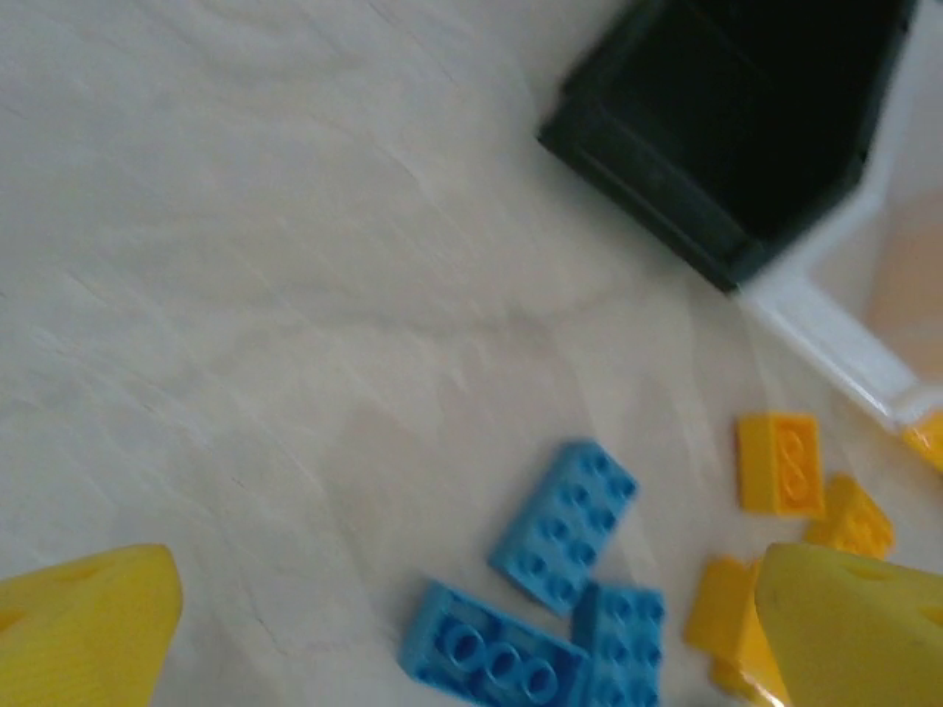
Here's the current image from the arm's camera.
how far ahead along the gripper direction is the blue brick near (554, 541)
(Unit: cm)
=> ~9.7 cm
How do I get my jaws over to the studs-up light-blue eight-stud brick near (616, 619)? Need all three directions. (Unit: cm)
=> Right by 5.9 cm, then down by 11.7 cm, then forward by 8.7 cm
Relative to the gripper, how far over to the left or right is the small yellow brick near (781, 467) (cm)?
=> Right by 15.2 cm
In this wrist-cam shot, is the blue brick near (554, 541) right of the fingers?
=> Yes
